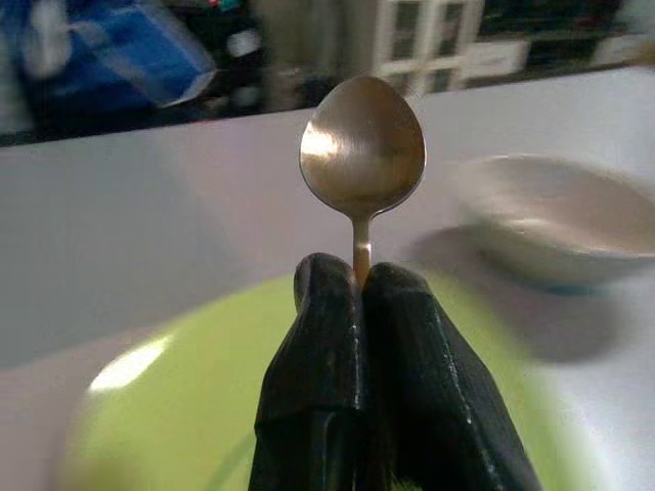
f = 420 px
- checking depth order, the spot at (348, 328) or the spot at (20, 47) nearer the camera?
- The spot at (348, 328).
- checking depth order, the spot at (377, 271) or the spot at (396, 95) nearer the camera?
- The spot at (377, 271).
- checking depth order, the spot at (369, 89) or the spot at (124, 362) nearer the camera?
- The spot at (369, 89).
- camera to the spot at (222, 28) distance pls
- ~90.3 centimetres.
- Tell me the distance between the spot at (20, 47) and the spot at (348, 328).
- ~69.3 centimetres.
